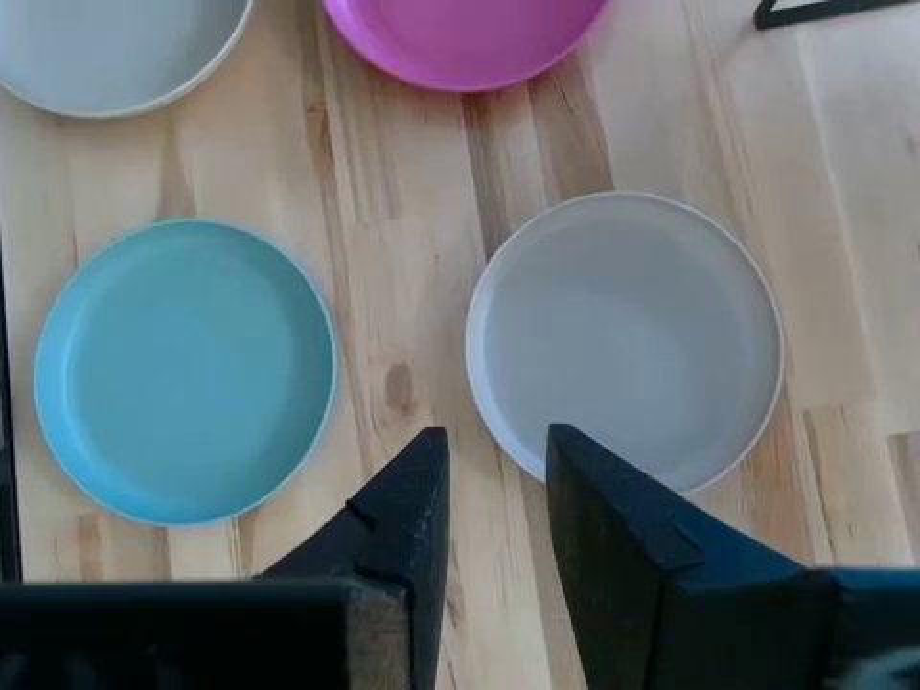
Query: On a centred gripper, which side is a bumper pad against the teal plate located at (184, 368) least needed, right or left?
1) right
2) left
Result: 1
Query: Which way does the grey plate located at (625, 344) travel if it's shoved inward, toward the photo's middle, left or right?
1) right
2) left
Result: 2
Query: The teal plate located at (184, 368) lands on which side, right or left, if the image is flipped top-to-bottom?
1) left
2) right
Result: 1
